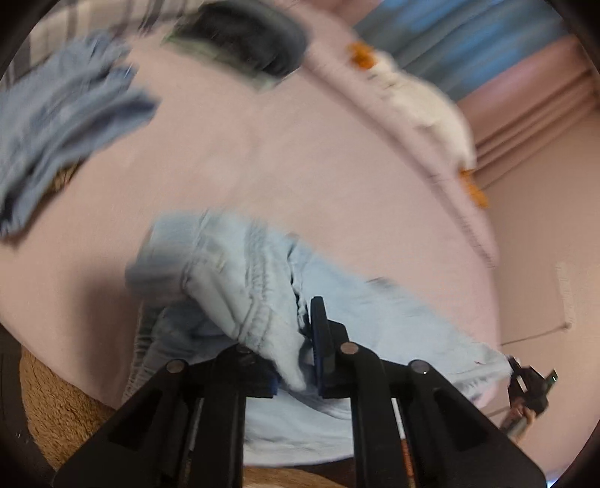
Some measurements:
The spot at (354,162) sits 39 centimeters from the camera.
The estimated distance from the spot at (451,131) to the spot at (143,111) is 94 centimeters.
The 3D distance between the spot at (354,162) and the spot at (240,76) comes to 26 centimeters.
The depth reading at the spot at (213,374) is 6 centimeters.
